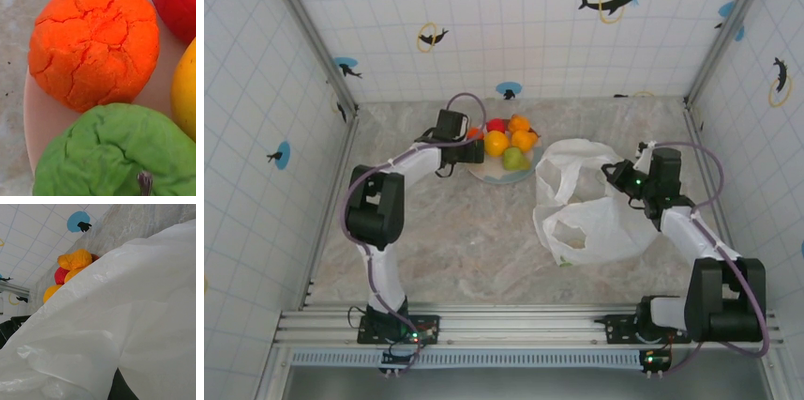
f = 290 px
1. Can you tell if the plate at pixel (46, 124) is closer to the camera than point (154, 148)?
Nope
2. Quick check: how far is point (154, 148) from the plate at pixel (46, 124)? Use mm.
74 mm
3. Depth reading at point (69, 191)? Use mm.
95 mm
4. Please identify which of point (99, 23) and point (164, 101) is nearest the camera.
Point (99, 23)
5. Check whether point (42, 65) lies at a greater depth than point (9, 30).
Nope
